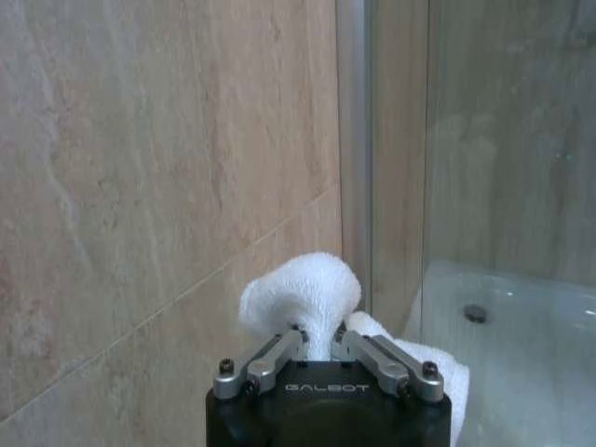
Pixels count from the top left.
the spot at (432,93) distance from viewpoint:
40 cm.
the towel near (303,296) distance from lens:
17 cm.
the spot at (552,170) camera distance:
35 cm.
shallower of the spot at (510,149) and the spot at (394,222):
The spot at (510,149).
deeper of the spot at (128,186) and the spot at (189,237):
The spot at (189,237).
